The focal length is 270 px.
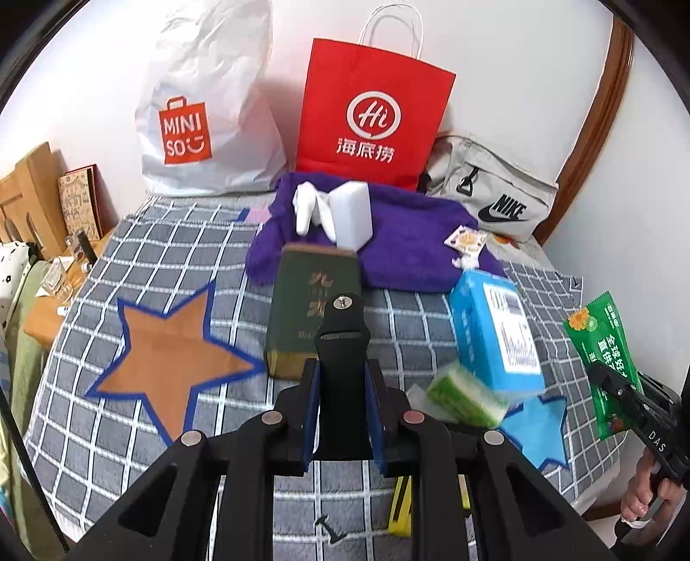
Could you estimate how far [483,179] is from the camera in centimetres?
42.1

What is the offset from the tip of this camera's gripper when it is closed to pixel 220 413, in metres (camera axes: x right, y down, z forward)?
(-0.105, 0.063, 0.068)

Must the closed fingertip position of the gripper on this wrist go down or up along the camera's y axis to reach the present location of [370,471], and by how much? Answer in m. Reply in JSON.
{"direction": "down", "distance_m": 0.113}

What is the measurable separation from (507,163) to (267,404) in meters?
0.573

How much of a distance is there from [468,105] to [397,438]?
62.4 centimetres

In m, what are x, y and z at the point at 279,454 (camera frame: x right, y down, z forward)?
(-0.017, 0.044, 0.064)

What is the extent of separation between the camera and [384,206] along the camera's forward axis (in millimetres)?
446

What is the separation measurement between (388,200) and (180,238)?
0.347 metres

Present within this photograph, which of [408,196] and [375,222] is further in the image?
[408,196]

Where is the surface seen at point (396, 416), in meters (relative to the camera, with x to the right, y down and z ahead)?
(0.018, 0.037, 0.078)

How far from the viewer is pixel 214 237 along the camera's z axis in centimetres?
32.6

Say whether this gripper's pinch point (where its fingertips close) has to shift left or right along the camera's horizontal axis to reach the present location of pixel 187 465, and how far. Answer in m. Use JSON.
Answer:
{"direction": "left", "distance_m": 0.041}

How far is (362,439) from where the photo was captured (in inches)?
4.16

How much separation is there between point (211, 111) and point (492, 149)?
482 millimetres

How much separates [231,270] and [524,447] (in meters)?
0.410

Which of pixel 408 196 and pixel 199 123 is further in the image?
pixel 408 196

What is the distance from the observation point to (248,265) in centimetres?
27.8

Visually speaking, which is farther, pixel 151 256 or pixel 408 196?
pixel 408 196

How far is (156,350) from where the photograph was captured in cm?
21.5

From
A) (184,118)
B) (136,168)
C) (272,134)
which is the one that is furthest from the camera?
(136,168)

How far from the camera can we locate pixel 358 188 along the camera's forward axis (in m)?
0.305

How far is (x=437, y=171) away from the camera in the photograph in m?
0.446

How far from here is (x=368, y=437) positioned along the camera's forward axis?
0.106m

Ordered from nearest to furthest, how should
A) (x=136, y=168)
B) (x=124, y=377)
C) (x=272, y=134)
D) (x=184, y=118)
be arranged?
(x=124, y=377), (x=184, y=118), (x=272, y=134), (x=136, y=168)

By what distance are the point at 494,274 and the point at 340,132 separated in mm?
331

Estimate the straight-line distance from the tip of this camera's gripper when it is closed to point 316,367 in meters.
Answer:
0.025

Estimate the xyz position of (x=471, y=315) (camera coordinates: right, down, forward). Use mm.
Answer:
(147, 18, 276)
